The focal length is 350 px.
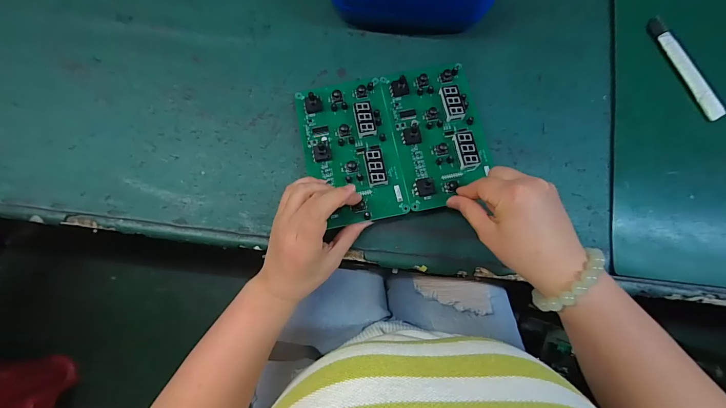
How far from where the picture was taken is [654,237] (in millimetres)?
399

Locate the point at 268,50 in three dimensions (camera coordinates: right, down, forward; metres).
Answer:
(-0.114, -0.186, 0.425)

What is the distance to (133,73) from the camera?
0.418 meters

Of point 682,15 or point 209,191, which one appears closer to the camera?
point 209,191

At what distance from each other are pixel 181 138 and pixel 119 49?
0.137 metres

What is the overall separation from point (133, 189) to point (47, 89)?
16.3 cm

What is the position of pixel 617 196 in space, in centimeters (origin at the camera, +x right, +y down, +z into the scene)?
(29.3, -0.9, 40.5)

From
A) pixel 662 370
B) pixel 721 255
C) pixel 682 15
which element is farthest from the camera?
pixel 682 15

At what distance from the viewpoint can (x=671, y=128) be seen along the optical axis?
0.422m

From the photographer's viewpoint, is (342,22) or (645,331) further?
(342,22)

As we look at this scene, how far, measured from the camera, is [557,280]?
0.933 ft

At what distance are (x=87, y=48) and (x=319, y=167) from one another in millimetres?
318

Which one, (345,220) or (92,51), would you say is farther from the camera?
(92,51)

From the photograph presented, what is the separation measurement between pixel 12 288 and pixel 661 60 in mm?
1464

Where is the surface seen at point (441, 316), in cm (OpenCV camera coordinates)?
(10.4, 14.8, 46.2)

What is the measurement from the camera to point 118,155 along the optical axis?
0.404 meters

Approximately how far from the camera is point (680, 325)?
3.785 feet

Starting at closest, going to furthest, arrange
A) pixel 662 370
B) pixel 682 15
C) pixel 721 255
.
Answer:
pixel 662 370
pixel 721 255
pixel 682 15

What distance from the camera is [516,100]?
0.427 meters

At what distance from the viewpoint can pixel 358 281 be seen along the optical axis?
0.451m

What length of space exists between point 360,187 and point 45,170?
36.4 cm

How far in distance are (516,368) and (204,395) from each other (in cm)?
25.9

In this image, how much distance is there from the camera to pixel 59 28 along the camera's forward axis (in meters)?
0.419
